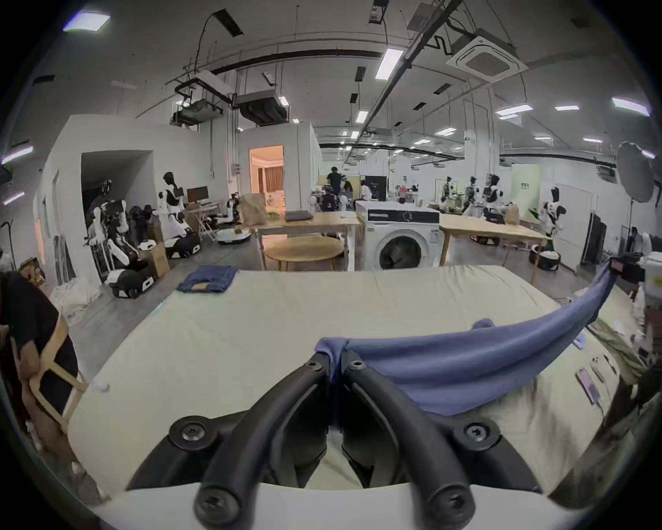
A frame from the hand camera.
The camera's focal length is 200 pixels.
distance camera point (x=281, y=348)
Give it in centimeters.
approximately 51 cm

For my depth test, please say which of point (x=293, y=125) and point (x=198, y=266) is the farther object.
point (x=293, y=125)

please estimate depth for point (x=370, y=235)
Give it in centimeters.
approximately 137 cm

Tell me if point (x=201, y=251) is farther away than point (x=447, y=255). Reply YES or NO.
YES

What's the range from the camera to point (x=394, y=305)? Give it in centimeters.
approximately 71 cm

